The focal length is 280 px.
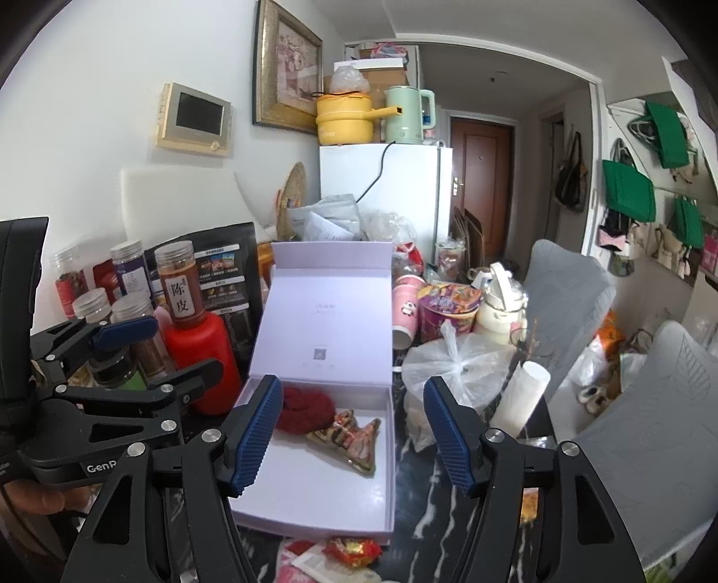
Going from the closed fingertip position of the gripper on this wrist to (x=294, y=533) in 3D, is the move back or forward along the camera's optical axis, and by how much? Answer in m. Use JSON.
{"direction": "forward", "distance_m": 0.093}

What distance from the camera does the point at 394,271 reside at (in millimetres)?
704

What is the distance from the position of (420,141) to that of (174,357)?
1.027m

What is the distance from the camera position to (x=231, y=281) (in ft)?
1.430

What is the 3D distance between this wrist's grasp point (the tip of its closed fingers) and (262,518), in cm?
21.9

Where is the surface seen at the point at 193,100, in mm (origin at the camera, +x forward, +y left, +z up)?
(406, 353, 455)

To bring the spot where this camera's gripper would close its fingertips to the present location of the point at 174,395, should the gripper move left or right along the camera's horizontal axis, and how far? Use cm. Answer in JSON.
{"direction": "left", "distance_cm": 8.8}

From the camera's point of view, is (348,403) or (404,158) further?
(404,158)

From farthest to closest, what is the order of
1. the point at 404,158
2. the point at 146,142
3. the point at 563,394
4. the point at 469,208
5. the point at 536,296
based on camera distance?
the point at 469,208 > the point at 563,394 > the point at 404,158 > the point at 536,296 > the point at 146,142

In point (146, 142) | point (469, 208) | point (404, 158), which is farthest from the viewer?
point (469, 208)

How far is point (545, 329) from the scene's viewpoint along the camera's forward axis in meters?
0.596

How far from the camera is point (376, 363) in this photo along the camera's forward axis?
411 mm

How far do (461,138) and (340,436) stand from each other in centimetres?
393.2

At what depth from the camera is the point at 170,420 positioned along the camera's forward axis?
91 mm

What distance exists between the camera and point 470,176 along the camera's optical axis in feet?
10.666

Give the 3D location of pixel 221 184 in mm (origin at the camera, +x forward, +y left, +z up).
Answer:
(599, 337, 313)

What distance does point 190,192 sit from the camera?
510 mm

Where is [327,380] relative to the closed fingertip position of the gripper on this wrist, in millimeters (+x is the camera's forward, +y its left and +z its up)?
(270, 39, -73)

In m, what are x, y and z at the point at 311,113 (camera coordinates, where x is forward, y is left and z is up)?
(0.883, 0.164, 0.754)

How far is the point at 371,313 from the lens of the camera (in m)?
0.458

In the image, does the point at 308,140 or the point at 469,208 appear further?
the point at 469,208

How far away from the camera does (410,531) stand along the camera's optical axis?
9.43 inches

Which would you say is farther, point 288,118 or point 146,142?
point 288,118

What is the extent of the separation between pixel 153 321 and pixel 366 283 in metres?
0.369

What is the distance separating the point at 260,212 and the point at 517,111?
3.333m

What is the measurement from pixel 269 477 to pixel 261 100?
2.931 feet

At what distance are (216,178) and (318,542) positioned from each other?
751mm
